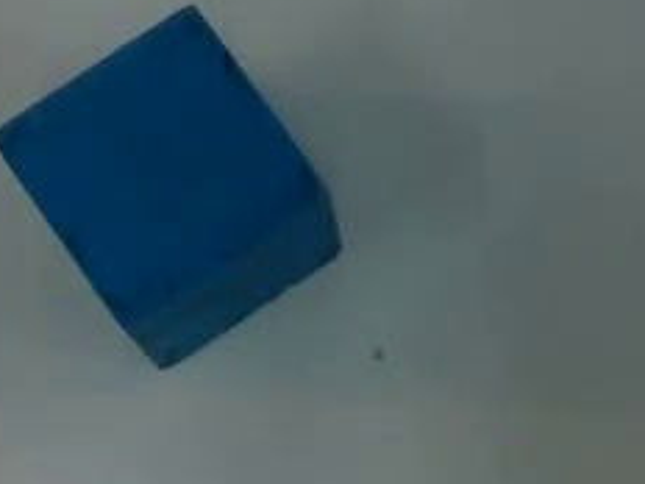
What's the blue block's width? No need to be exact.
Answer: Approximately 48 mm
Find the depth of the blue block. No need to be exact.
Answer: Approximately 331 mm
